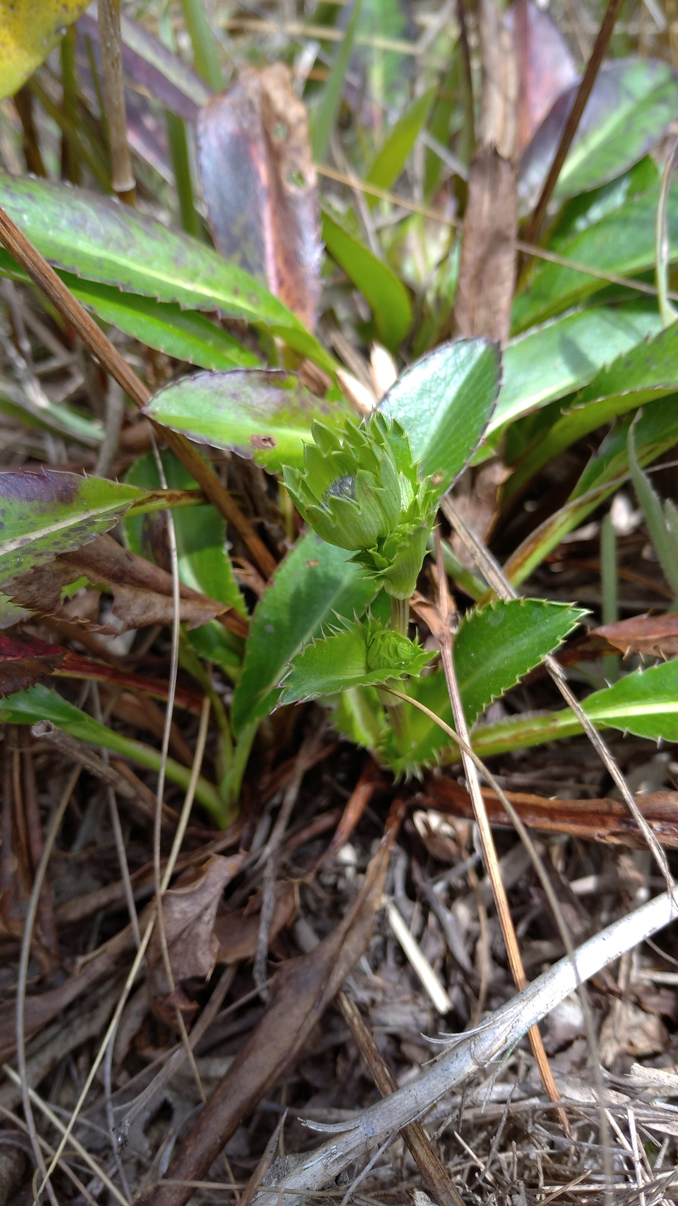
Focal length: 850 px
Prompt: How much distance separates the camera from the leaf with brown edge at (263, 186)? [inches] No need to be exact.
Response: Looks like 6 in.

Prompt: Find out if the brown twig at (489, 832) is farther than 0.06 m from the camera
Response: Yes

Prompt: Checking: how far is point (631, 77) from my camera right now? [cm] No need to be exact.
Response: Its depth is about 18 cm.

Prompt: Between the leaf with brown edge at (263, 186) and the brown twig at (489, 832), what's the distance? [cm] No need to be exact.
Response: That's roughly 12 cm.

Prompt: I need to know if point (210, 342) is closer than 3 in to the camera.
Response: No

